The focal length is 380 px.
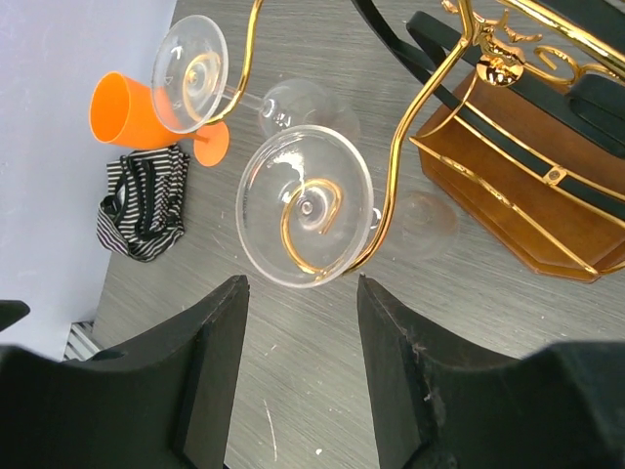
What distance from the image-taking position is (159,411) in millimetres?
63

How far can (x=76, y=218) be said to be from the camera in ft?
2.309

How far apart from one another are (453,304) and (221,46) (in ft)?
1.060

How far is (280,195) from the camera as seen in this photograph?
6.85 inches

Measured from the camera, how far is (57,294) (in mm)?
729

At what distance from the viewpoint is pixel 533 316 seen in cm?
35.9

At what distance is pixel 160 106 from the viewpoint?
243mm

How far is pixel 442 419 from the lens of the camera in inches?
2.32

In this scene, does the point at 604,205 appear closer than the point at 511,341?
Yes

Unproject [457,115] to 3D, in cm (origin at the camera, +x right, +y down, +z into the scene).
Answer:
(14.3, -11.7, 36.3)

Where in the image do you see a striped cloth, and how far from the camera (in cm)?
(142, 215), 64.4 cm

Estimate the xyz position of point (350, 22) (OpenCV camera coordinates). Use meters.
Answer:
(0.053, -0.266, 0.469)

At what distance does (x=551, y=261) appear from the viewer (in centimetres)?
34.2

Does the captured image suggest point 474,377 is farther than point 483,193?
No

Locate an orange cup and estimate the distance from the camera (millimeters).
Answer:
[132,107], 432 millimeters

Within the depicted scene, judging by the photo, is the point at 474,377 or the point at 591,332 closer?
the point at 474,377

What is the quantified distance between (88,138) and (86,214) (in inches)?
5.59

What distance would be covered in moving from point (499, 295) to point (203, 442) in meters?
0.357

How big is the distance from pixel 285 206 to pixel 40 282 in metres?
0.715
